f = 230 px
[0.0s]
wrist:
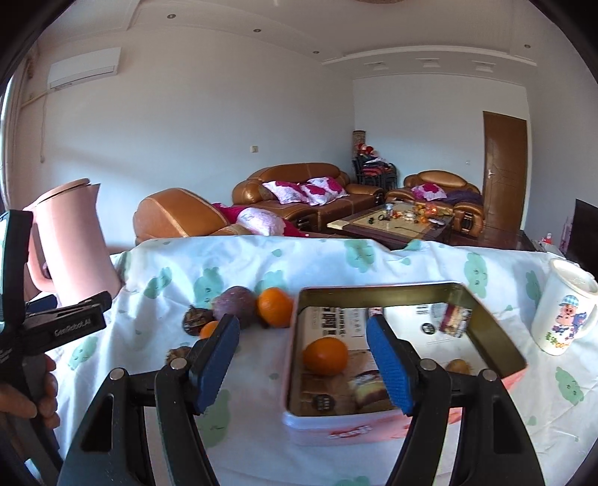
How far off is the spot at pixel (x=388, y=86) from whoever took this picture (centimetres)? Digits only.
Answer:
332
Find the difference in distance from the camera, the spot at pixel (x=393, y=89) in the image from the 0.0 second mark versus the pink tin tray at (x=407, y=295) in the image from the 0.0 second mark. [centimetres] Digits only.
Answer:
305
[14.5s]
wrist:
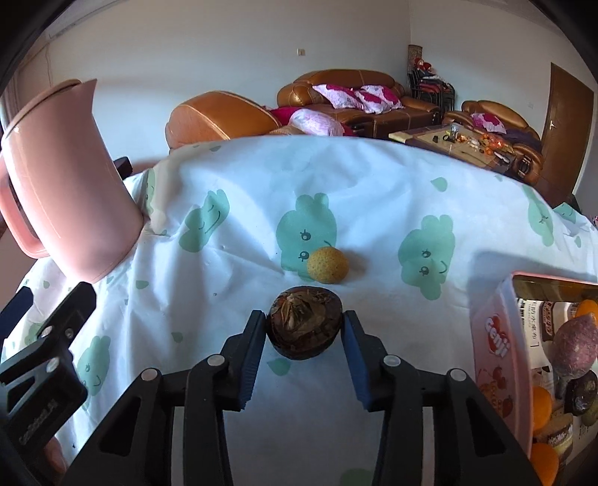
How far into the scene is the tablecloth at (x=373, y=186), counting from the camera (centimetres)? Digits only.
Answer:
16
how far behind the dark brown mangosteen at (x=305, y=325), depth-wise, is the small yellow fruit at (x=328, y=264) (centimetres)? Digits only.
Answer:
4
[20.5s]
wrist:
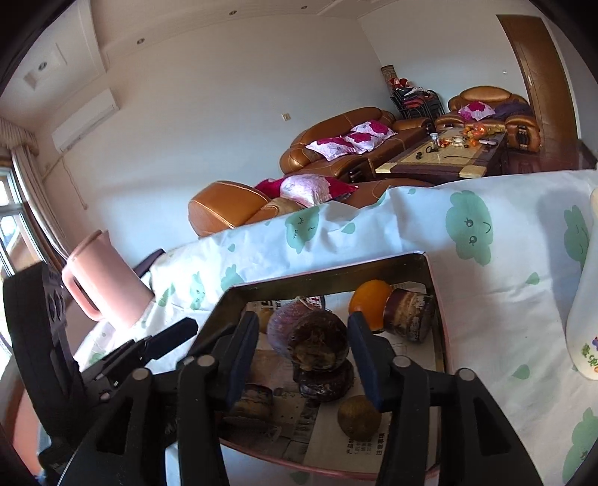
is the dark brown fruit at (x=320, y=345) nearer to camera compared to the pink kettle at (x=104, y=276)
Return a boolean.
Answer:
True
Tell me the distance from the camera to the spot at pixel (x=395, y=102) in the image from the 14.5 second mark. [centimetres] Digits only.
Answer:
217
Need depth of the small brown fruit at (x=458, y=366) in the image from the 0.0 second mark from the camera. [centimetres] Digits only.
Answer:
15
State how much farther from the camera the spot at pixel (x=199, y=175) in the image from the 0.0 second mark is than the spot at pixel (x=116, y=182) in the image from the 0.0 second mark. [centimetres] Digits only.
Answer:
67
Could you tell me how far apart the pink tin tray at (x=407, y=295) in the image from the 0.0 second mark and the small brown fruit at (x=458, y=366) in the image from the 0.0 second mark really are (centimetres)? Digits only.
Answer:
11
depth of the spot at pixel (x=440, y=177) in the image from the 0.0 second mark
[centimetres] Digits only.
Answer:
315
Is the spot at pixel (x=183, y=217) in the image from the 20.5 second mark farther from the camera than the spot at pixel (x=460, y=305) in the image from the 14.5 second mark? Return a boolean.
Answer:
True
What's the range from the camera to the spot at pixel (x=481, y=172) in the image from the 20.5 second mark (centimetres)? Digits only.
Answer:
88
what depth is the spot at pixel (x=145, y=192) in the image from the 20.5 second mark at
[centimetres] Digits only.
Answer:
188
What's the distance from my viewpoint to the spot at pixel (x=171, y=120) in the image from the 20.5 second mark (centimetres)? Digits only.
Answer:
181
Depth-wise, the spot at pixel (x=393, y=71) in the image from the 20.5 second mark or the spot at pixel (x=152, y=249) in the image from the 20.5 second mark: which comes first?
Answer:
spot at pixel (x=152, y=249) in the image from the 20.5 second mark
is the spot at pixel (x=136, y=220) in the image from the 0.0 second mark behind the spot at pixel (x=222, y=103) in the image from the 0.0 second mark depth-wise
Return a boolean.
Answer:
False
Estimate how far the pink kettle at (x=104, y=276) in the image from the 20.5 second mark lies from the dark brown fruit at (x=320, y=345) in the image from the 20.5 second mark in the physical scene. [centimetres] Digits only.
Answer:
49
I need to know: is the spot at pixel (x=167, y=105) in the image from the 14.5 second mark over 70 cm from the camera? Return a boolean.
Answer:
True
